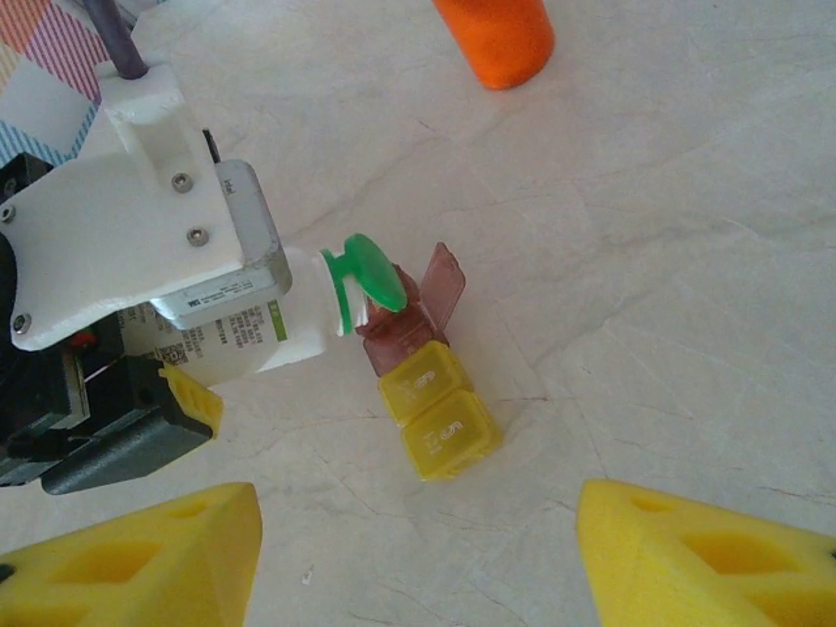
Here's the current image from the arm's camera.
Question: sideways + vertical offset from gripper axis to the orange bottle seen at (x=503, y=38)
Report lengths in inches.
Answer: 1.9 to the right / 3.4 up

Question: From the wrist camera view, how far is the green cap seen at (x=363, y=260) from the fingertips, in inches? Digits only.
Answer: 5.6

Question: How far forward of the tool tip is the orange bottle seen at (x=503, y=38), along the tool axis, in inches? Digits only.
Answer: 9.9

